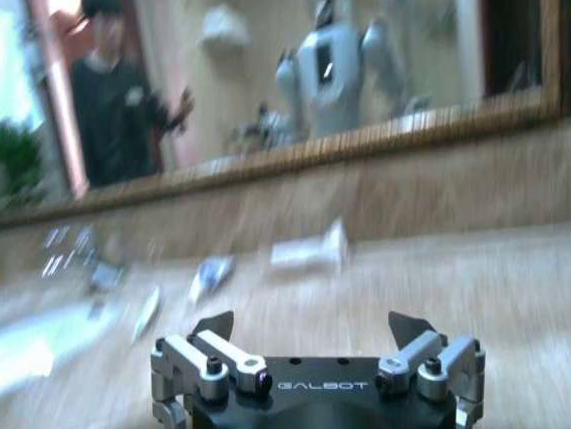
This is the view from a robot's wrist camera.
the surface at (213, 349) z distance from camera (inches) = 6
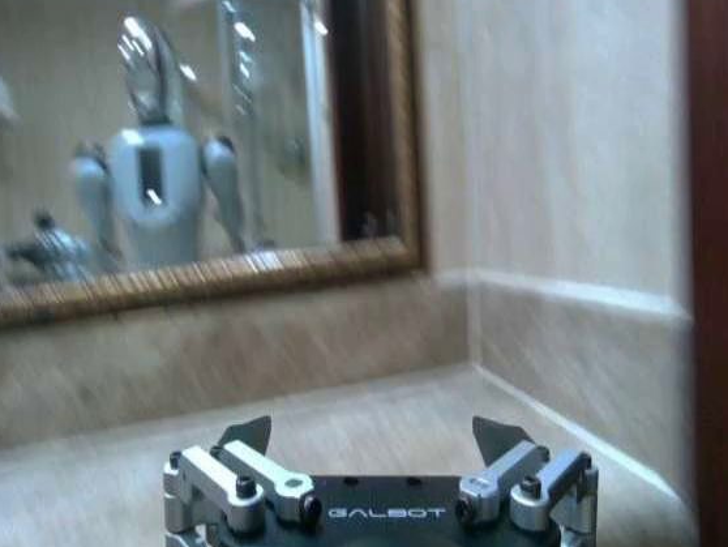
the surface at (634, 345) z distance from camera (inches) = 15
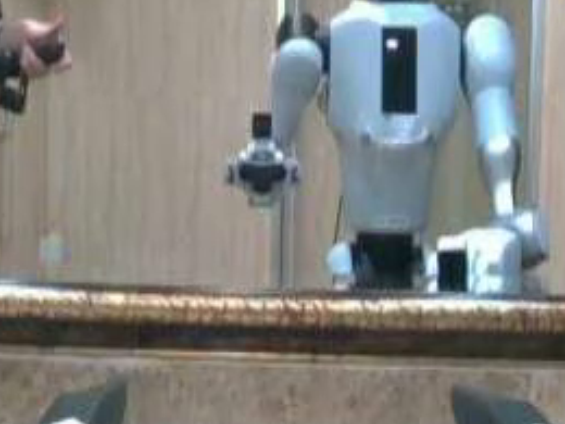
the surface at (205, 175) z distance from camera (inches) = 118
